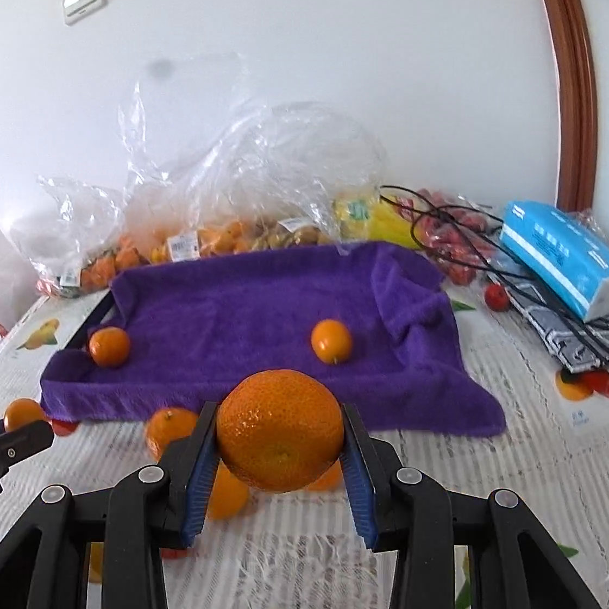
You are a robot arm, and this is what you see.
[request] Would a small pan to the left move the purple towel at pixel <208, 323> closer to the edge of the picture?
[reply] No.
[request] Drag the purple towel at pixel <208, 323> horizontally toward the nearest side edge of the frame. Which of its sides is at the back, left or right?
[reply] Right.
